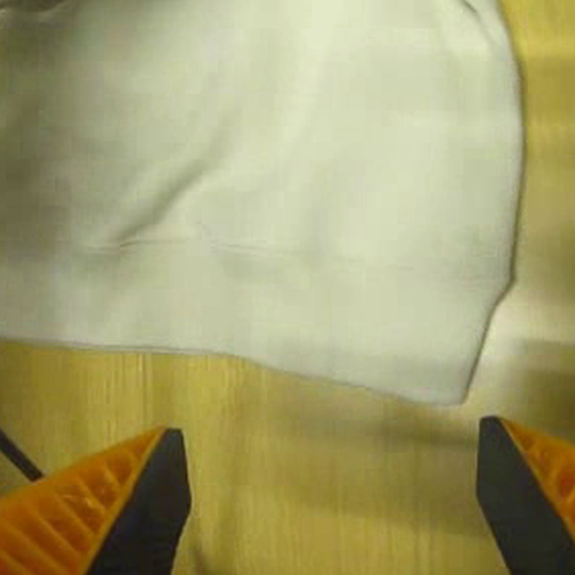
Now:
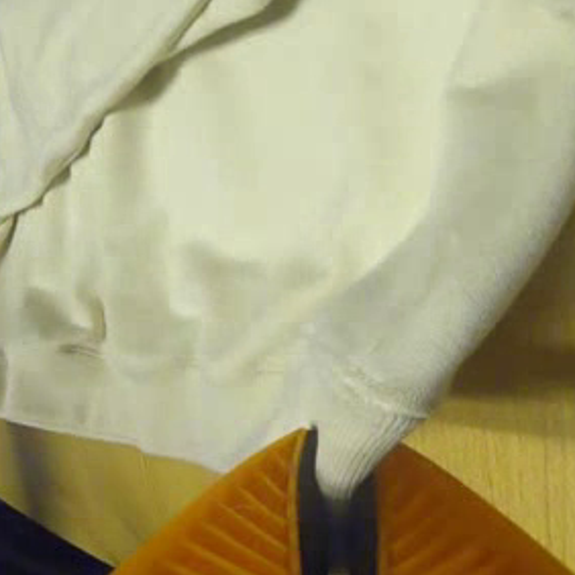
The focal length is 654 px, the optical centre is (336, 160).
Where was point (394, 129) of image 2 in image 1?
[280, 39]
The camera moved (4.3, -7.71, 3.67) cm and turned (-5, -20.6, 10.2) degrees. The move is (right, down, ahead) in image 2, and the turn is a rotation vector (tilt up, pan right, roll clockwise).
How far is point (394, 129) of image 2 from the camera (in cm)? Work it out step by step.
Same point in image 1: (280, 39)
Lens distortion: too large to triangulate
Depth by eye ≈ 23.8 cm
